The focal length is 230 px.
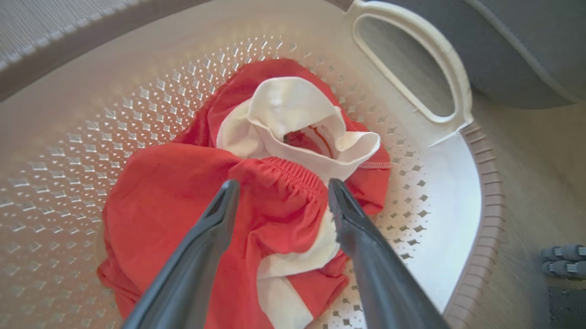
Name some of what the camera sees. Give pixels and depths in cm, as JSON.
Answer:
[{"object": "basket", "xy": [69, 151], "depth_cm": 13.1}, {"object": "clothing", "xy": [174, 201], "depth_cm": 14.4}, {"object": "seat", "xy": [526, 45], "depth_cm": 24.8}]

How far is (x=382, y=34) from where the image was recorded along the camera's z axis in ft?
1.251

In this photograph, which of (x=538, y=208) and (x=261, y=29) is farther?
(x=538, y=208)

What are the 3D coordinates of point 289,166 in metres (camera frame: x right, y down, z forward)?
(-0.001, 0.006, 0.137)

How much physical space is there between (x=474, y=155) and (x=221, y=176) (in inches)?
6.50

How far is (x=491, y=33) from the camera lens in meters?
0.264

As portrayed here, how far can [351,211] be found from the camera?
0.284 feet

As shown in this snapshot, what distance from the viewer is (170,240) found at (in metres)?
0.140

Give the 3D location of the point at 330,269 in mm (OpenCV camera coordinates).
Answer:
(29, 83, 165)

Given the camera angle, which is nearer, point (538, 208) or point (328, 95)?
point (328, 95)

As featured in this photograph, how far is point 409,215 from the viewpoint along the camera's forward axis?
182 millimetres

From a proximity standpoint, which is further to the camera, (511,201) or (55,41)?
(511,201)

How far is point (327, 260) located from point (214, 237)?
0.303 feet

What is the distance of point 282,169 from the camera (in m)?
0.134

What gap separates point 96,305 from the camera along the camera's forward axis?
15.4cm

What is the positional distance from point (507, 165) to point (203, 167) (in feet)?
1.571

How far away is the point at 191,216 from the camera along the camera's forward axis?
0.145 m

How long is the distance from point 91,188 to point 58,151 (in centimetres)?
4.1
